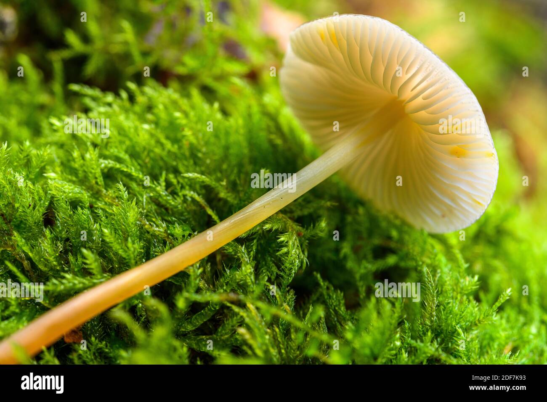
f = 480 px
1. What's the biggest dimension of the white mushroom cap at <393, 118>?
0.024 m
